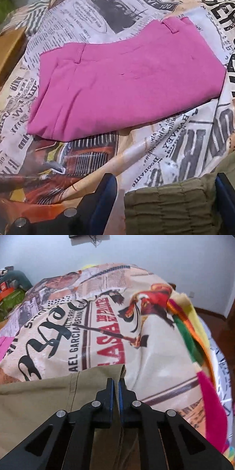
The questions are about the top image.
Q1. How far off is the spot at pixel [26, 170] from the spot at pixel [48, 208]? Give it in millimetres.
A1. 49

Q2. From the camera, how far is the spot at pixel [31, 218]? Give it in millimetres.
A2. 152

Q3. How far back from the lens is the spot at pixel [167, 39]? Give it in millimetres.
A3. 232

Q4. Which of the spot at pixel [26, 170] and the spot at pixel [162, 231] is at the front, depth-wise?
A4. spot at pixel [162, 231]

